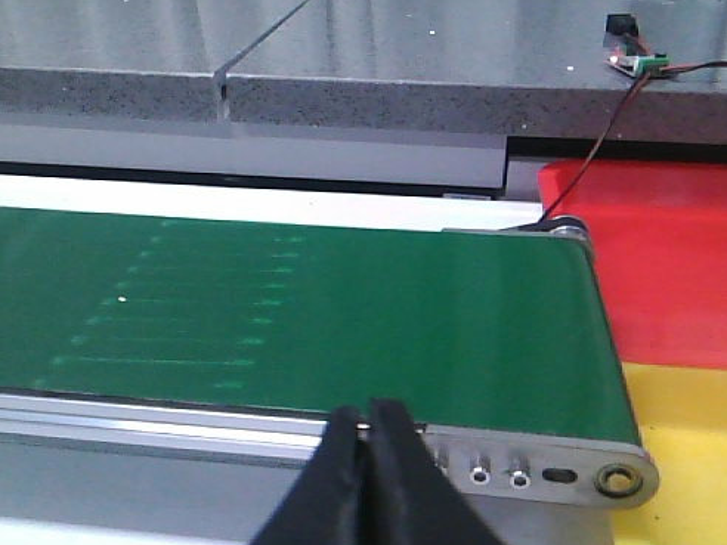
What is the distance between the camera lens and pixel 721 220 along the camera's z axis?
540 mm

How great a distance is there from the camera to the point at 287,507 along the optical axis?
8.4 cm

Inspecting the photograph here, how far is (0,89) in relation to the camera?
58.6cm

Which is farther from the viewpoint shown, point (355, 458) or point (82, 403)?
point (82, 403)

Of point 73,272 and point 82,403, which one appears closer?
point 82,403

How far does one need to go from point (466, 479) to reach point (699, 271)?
295 mm

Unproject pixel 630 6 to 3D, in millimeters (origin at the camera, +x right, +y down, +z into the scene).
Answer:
(284, -283, 778)

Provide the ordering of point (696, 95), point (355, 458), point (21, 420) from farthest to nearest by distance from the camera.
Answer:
point (696, 95), point (21, 420), point (355, 458)

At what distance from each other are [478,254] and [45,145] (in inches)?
16.78

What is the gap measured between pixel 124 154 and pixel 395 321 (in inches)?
15.27

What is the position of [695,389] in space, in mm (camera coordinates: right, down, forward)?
(158, 55, 349)

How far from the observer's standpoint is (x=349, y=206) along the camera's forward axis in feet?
1.890

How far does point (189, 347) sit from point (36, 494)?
4.04 inches

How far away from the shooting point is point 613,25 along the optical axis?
0.654 meters

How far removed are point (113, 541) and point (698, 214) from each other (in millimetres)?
454

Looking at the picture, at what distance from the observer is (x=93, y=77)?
0.569 meters

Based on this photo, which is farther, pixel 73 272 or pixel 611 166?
pixel 611 166

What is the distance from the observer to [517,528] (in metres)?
0.311

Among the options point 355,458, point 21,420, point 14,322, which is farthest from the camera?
point 14,322

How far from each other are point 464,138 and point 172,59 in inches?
9.70

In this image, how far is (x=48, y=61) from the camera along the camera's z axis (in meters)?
0.592

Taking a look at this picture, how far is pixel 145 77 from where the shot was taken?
56.2 centimetres

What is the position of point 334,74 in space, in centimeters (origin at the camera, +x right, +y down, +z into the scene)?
(-2.2, -15.0, 55.1)
